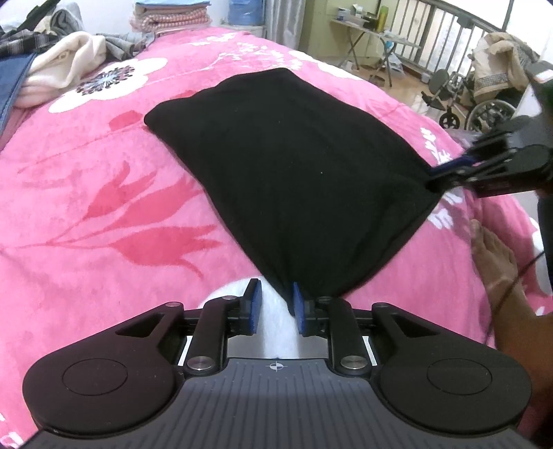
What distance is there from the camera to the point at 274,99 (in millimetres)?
279

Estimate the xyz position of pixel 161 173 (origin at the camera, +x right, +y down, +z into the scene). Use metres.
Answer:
(-0.104, -0.050, 0.218)

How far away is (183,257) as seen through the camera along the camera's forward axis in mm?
173

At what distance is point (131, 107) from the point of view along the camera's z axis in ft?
0.951

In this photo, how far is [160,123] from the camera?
9.70 inches

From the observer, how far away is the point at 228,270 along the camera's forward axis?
0.172 meters

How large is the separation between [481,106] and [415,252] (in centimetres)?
162.8

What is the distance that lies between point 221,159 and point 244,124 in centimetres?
5.4

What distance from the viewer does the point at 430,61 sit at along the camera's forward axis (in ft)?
6.798

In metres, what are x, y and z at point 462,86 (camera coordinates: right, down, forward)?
(1.243, -0.958, 1.211)

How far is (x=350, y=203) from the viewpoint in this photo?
7.84 inches

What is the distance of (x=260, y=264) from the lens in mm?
174

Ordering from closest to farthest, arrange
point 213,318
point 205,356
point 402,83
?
point 205,356, point 213,318, point 402,83

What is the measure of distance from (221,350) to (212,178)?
161mm

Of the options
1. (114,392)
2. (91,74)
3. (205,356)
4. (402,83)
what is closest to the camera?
(114,392)

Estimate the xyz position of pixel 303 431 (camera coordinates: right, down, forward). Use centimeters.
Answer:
(0.5, 3.9, 3.9)

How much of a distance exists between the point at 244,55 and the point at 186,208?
1.319 feet

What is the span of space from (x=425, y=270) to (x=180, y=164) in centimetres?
23.4

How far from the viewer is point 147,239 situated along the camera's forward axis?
177mm

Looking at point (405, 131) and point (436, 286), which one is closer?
point (436, 286)

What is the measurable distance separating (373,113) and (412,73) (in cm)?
286.4

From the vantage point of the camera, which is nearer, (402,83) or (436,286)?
(436,286)

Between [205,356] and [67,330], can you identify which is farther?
[67,330]
